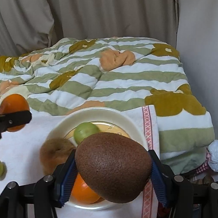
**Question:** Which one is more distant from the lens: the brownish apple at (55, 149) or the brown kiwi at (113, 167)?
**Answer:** brownish apple

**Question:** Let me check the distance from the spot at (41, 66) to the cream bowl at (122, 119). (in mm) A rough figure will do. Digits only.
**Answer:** 827

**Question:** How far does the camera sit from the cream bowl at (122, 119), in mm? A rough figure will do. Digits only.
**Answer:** 258

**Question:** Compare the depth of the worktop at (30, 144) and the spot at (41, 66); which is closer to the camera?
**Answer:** worktop at (30, 144)

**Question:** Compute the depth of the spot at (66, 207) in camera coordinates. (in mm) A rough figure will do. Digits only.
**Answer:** 182

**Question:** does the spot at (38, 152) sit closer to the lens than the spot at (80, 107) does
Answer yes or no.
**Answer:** yes

